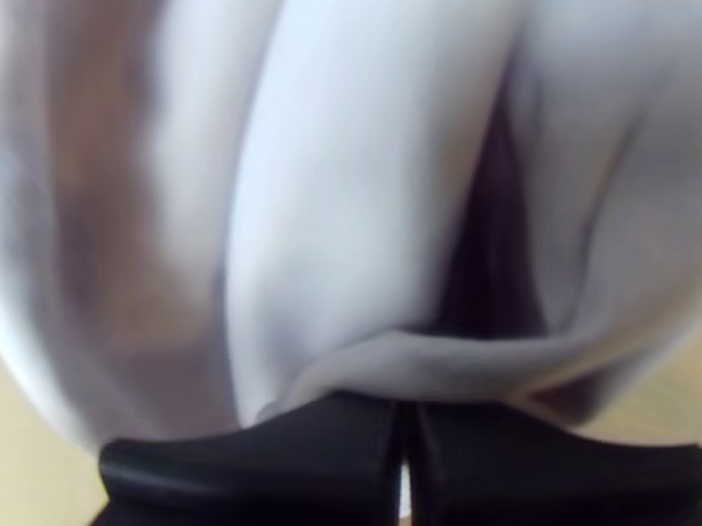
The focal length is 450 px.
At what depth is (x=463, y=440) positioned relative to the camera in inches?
2.20

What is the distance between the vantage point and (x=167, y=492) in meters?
0.041

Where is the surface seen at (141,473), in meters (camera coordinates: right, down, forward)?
(-0.023, 0.022, 0.041)

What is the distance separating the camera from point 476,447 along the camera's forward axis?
2.05 inches

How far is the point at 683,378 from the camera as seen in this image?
283 millimetres

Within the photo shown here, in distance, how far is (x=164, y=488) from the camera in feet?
0.134

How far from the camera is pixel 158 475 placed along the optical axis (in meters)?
0.041

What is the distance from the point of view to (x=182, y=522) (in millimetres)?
41

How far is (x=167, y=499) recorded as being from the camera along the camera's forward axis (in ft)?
0.135

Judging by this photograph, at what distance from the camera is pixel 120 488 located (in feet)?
0.137
